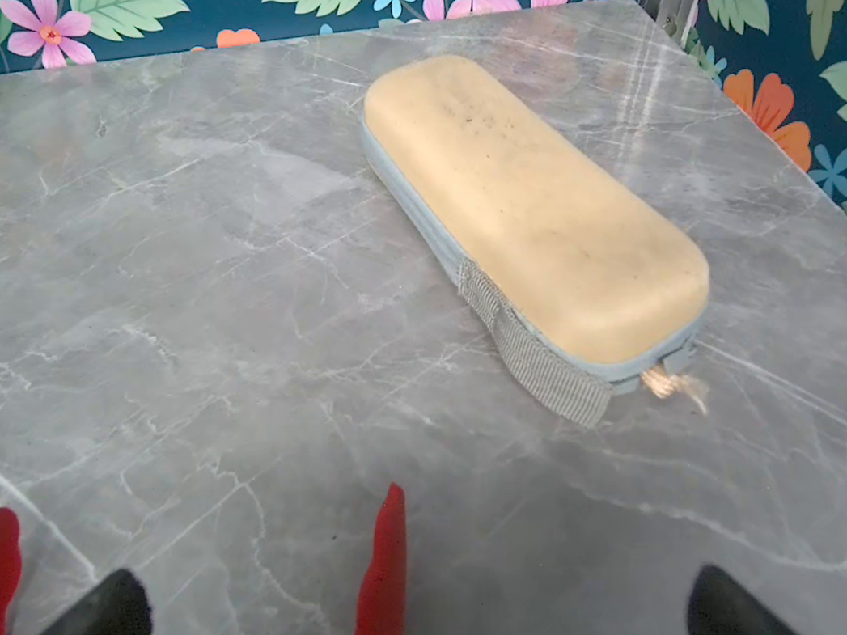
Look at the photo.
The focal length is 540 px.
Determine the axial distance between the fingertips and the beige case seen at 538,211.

12.7 cm from the fingertips.

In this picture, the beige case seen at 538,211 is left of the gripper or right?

The answer is right.

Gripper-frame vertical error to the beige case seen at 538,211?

Shift 2.0 cm up.

